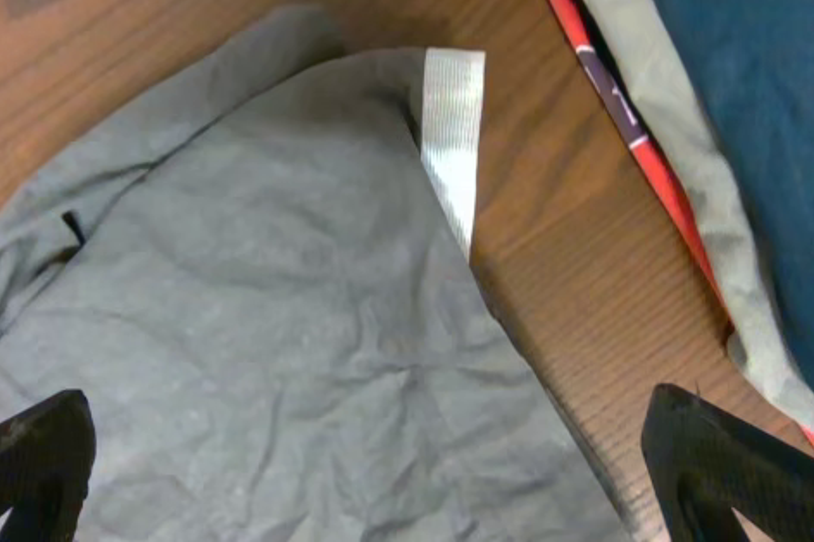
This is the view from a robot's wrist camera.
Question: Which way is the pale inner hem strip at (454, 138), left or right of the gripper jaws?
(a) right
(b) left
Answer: a

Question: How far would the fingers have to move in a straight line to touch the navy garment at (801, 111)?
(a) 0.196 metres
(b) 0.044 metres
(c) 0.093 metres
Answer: a

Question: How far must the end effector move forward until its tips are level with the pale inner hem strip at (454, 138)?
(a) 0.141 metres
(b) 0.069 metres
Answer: a

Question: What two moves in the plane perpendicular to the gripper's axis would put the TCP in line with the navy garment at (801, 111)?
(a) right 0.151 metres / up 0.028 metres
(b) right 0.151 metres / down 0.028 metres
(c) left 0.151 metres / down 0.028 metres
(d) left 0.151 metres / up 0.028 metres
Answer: a

